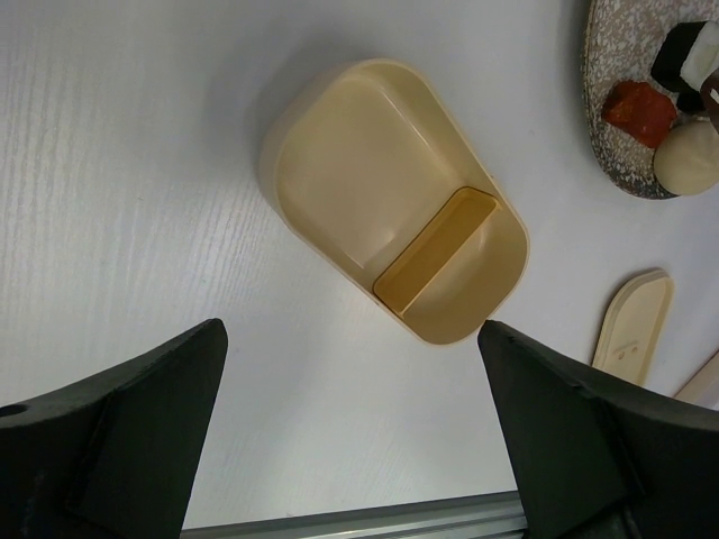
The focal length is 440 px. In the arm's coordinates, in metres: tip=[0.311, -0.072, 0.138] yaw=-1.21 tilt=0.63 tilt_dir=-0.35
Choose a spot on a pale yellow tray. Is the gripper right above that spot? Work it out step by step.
Pale yellow tray: pixel (365, 157)
Spot straight below the gripper: (264, 227)
Error right in the image ~ 0.063 m
Error up in the image ~ 0.036 m
Image right, in the arm's axes = (cos(yaw), sin(yaw)) = (cos(-1.21), sin(-1.21)) = (0.353, -0.936)
Image up, in the arm's axes = (-sin(yaw), cos(yaw)) = (0.936, 0.353)
Move = error right * image right + error up * image up = 0.063 * (0.353, -0.936) + 0.036 * (0.936, 0.353) = (0.056, -0.046) m
Target = tip + move = (0.311, -0.072) + (0.056, -0.046) = (0.367, -0.118) m
Length of the move = sqrt(0.056**2 + (-0.046)**2) = 0.072 m
Lined up (within 0.02 m)? 0.072 >= 0.02, so no
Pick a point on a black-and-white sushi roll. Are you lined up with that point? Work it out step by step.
Black-and-white sushi roll: pixel (688, 56)
Spot straight below the gripper: (264, 227)
Error right in the image ~ 0.297 m
Error up in the image ~ 0.099 m
Image right, in the arm's axes = (cos(yaw), sin(yaw)) = (cos(-1.21), sin(-1.21)) = (0.353, -0.936)
Image up, in the arm's axes = (-sin(yaw), cos(yaw)) = (0.936, 0.353)
Move = error right * image right + error up * image up = 0.297 * (0.353, -0.936) + 0.099 * (0.936, 0.353) = (0.198, -0.243) m
Target = tip + move = (0.311, -0.072) + (0.198, -0.243) = (0.509, -0.315) m
Length of the move = sqrt(0.198**2 + (-0.243)**2) = 0.313 m
Lined up (within 0.02 m)? 0.313 >= 0.02, so no
